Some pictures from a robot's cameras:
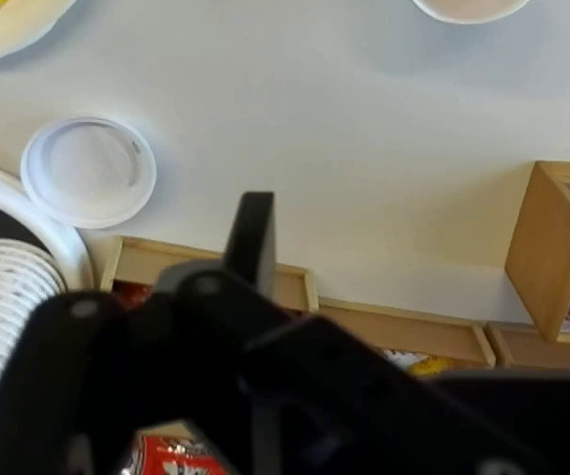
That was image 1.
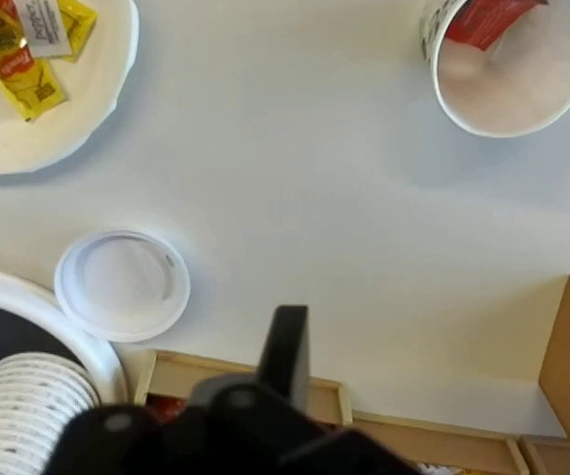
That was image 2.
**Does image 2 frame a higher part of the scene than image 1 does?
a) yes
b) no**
a)

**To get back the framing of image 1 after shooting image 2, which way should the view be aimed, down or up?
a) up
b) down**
b)

